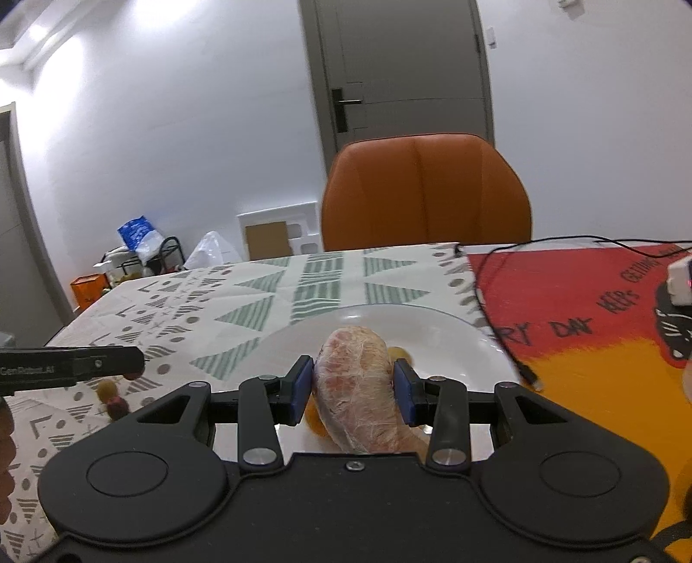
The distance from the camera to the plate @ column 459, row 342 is 23.6 cm.
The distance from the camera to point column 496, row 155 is 65.2 cm.
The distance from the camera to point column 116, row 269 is 175.8 cm.
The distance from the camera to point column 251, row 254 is 174.5 cm.
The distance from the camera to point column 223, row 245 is 164.8 cm.
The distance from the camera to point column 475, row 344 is 22.4 cm.
